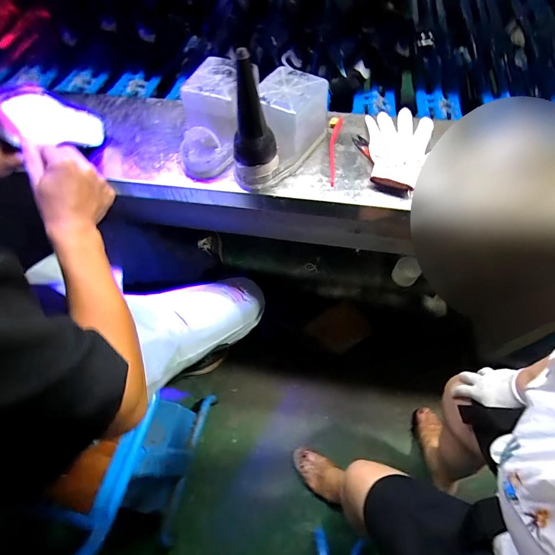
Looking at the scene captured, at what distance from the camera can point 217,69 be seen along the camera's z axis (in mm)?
547

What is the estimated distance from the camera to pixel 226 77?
536 millimetres

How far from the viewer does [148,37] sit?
0.77 m

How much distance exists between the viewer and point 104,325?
38.0cm

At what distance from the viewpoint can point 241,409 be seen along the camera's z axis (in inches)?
42.95

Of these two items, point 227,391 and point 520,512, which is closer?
point 520,512

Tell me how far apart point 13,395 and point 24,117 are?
453 millimetres

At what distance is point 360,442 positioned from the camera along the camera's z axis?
1.03 metres

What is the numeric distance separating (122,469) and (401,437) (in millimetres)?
816

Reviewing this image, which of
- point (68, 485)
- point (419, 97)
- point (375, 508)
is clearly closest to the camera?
point (375, 508)

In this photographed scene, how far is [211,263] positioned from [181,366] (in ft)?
2.08

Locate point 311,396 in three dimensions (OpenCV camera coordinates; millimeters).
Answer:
(119, 411, 1121)

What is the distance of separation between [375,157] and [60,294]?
0.50 meters

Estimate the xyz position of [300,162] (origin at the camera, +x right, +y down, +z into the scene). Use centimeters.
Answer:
(4.0, -20.0, 56.7)

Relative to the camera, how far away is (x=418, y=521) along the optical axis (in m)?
0.43

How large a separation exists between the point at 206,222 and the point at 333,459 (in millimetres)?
804

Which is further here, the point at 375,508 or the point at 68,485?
the point at 68,485

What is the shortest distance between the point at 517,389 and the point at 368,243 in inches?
18.51

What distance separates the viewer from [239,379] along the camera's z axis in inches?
44.86

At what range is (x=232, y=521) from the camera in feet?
3.03

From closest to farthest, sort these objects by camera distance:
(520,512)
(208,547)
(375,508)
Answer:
(520,512) → (375,508) → (208,547)

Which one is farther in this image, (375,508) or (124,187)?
(124,187)

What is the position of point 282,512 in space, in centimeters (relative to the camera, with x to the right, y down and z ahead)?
(1.5, 67.1, 92.7)
